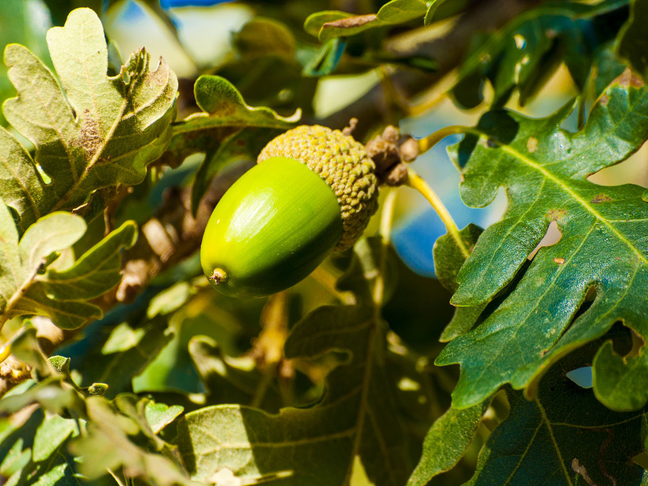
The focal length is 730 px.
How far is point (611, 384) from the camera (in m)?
0.081
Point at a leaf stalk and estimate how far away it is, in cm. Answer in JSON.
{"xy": [437, 207], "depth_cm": 11.1}
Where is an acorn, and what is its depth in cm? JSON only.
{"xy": [289, 212], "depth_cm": 9.8}
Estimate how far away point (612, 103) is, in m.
0.107
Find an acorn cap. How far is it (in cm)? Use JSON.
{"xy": [334, 170], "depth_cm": 10.5}
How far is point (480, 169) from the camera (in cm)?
11.1
